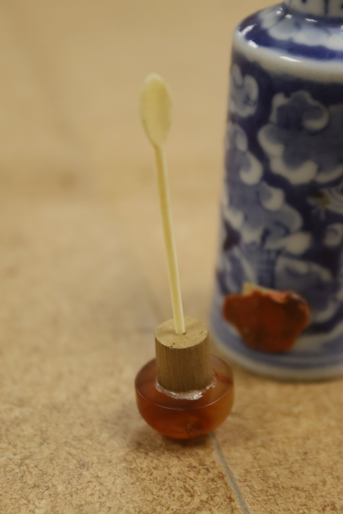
How wide is the amber colored bead at pixel [182, 408] where the fingers would close on it? Tell me briefly. My estimate is 1.8 centimeters.
From this vantage point, how far off is the cream colored spatula at pixel [159, 139]? Tell me briefly. Estimated at 14.7 centimeters.
Planning a pinch grasp on the wooden peg at pixel [183, 357]: how wide is it? Tell me briefly. Close to 1.0 centimeters.
The orange ceramic shard at pixel [268, 318]: how long? Tell me briefly. Around 1.8 centimeters, longest side.
From the camera's point of view, which is nearer: the thin spoon handle at pixel [169, 238] or the orange ceramic shard at pixel [268, 318]? Tell me briefly. The thin spoon handle is closer.
Tell me the distance between the orange ceramic shard at pixel [268, 318] and the wooden peg at pixel [183, 357]. Tell me briefly. I'd say 3.1 centimeters.
